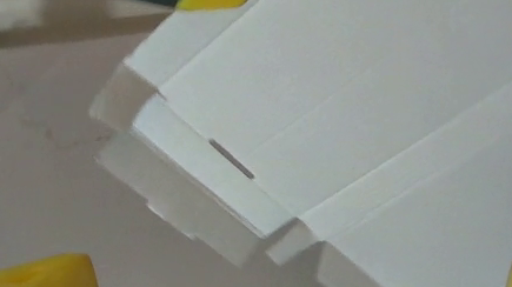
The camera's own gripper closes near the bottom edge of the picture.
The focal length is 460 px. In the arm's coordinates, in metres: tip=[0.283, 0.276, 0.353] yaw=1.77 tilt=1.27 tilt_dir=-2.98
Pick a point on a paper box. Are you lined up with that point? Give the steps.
Paper box: pixel (394, 109)
Where the gripper would land if lowered vertically: below the image
Offset right in the image ~ 0.069 m
Offset up in the image ~ 0.161 m
Image right, in the arm's axes = (cos(yaw), sin(yaw)) = (cos(1.77), sin(1.77)) = (-0.198, 0.980)
Image up, in the arm's axes = (-sin(yaw), cos(yaw)) = (-0.980, -0.198)
Move = offset right * image right + offset up * image up = 0.069 * (-0.198, 0.980) + 0.161 * (-0.980, -0.198) = (-0.171, 0.036) m
Goal = tip + move = (0.283, 0.276) + (-0.171, 0.036) = (0.112, 0.312) m
Distance to move = sqrt((-0.171)**2 + 0.036**2) = 0.175 m
Lined up (within 0.02 m)? 0.175 >= 0.02, so no
